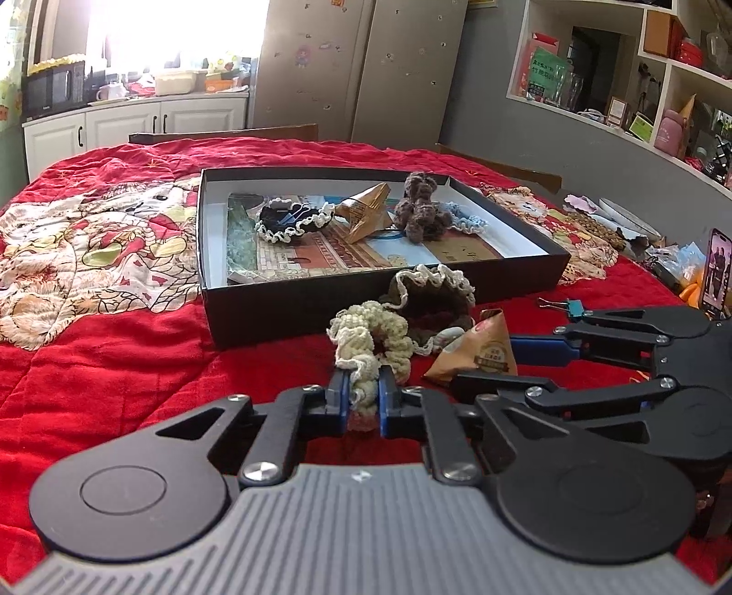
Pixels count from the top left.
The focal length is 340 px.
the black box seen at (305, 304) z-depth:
0.187 m
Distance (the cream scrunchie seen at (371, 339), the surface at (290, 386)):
0.051 m
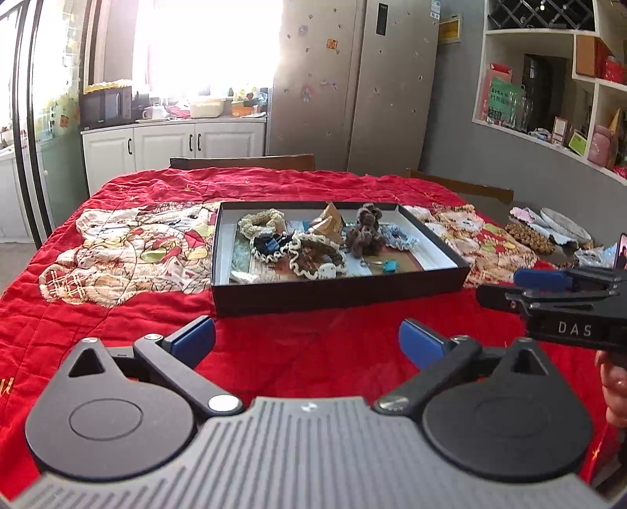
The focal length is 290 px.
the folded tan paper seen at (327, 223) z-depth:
0.384 m
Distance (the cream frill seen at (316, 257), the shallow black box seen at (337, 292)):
0.080 m
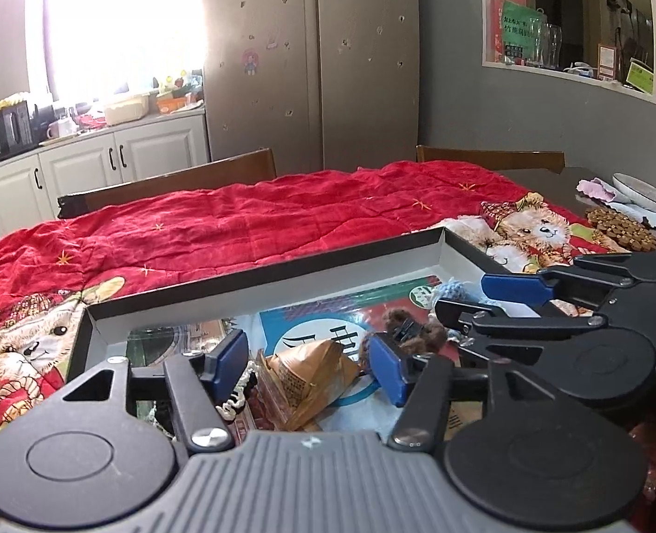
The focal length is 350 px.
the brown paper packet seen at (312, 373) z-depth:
0.169 m
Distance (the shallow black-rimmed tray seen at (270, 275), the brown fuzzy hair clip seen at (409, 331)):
0.116 m
